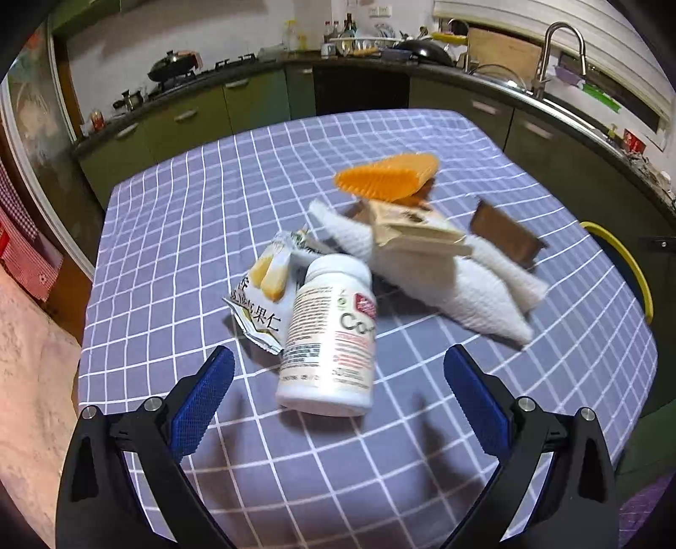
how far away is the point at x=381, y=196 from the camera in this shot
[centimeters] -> It's roughly 18.2 centimeters from the lens.
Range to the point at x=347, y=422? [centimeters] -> It's roughly 13.0 centimeters from the lens.
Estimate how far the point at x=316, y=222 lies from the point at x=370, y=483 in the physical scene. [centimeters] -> About 20.8 centimeters apart.
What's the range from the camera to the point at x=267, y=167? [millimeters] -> 308 millimeters, roughly.
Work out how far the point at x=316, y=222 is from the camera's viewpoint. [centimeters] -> Close to 23.3 centimeters.
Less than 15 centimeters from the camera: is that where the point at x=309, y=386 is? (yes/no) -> yes
